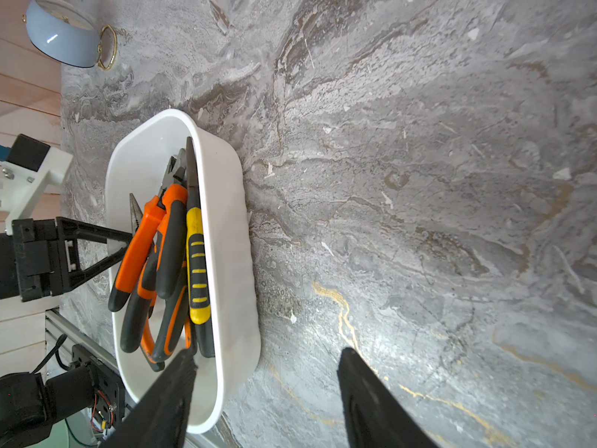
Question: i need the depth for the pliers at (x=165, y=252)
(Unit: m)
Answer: 0.187

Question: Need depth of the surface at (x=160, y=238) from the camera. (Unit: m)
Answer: 0.206

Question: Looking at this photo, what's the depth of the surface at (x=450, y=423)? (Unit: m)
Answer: 0.167

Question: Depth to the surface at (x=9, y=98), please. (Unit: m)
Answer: 0.480

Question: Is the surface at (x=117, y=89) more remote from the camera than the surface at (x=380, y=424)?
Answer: Yep

